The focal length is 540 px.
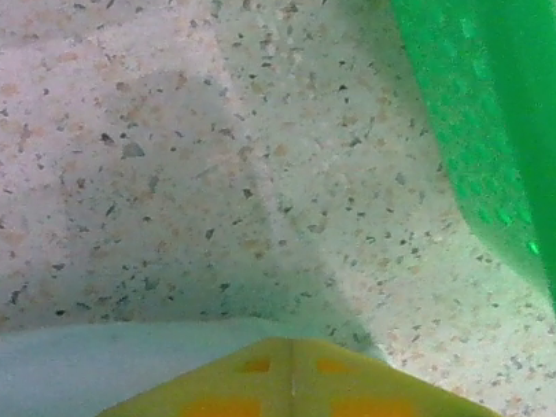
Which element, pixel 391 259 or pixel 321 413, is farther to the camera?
pixel 391 259

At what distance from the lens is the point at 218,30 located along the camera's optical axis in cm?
13.7

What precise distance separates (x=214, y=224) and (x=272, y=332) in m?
0.035

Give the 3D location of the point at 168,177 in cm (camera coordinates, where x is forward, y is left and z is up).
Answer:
(14.1, 2.9, 0.8)

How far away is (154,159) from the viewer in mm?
140

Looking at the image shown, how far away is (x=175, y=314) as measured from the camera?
14.8 cm

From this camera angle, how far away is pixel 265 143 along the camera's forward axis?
0.475ft

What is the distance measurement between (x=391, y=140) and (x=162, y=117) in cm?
6.4

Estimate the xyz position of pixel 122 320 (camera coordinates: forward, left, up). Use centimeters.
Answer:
(14.5, 4.1, -2.9)

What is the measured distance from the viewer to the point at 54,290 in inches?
5.52

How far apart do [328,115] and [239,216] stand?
0.037 metres

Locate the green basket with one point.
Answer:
[504, 37]

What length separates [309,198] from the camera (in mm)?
150

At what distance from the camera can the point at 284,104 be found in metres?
0.144

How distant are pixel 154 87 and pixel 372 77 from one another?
5.9 centimetres

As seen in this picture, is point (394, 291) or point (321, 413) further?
point (394, 291)

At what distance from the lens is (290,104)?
0.473 ft
